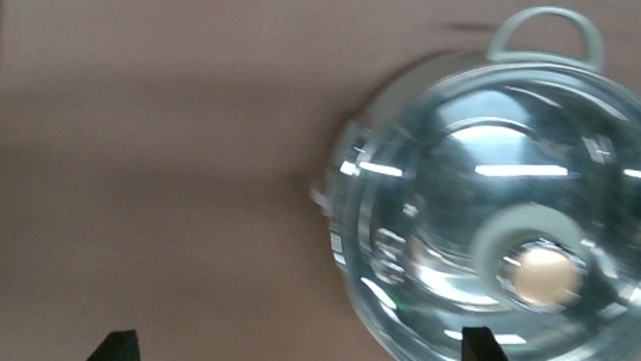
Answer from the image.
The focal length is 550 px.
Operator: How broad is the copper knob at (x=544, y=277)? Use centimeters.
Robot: 3.9
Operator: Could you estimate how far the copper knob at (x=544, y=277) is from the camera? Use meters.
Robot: 0.317
